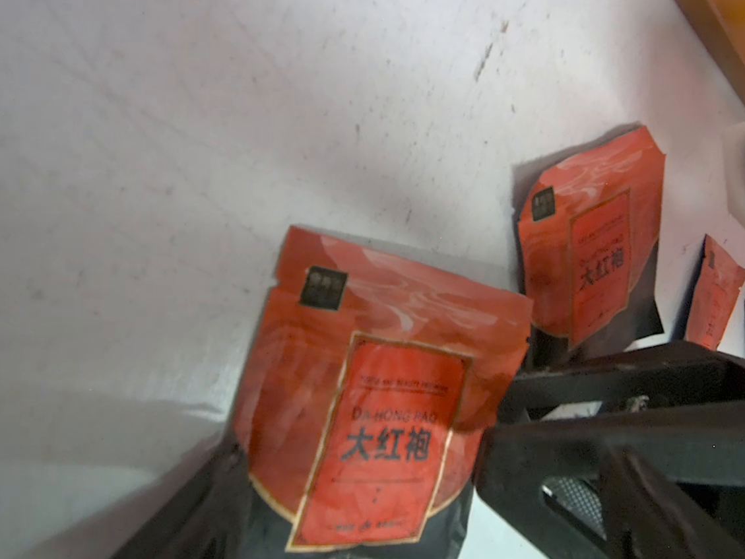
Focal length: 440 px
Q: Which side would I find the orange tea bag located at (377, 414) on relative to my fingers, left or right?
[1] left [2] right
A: [1] left
